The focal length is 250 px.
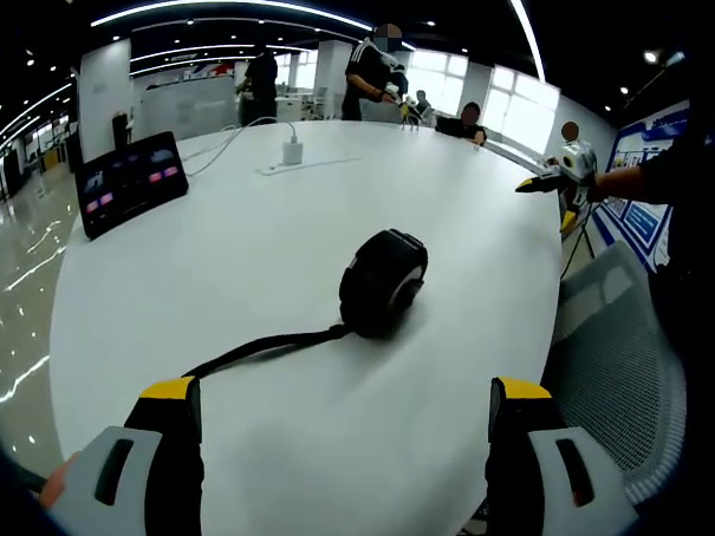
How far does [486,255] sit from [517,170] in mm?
1250

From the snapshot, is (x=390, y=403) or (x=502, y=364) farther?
(x=502, y=364)

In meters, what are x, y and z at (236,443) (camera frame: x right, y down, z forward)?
(-0.085, 0.125, 0.130)

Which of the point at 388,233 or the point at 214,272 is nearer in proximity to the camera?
the point at 388,233

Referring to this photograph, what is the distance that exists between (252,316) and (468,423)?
0.22 m

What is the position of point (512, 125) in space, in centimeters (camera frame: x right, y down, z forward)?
(315.9, -288.7, 375.8)

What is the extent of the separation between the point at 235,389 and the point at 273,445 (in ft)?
0.18

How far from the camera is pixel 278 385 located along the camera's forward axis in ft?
0.57

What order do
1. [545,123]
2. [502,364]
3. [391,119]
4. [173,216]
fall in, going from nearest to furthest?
1. [502,364]
2. [173,216]
3. [391,119]
4. [545,123]

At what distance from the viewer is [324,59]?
428.7cm

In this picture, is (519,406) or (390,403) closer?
(519,406)

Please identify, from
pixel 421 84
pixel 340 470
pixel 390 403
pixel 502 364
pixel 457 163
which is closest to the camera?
pixel 340 470

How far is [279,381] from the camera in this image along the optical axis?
0.580 ft

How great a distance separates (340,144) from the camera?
0.76 metres

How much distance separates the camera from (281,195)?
416 mm

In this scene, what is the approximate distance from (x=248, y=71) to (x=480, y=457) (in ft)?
9.81

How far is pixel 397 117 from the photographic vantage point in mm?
1557

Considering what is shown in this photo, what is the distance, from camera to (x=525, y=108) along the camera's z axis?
3.36 meters

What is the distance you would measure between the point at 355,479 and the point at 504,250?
418mm

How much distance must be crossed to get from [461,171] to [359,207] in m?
0.54

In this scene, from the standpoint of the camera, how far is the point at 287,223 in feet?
1.15

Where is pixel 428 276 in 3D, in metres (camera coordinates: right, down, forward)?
(0.089, 0.011, 0.306)

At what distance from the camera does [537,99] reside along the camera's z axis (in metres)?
3.08
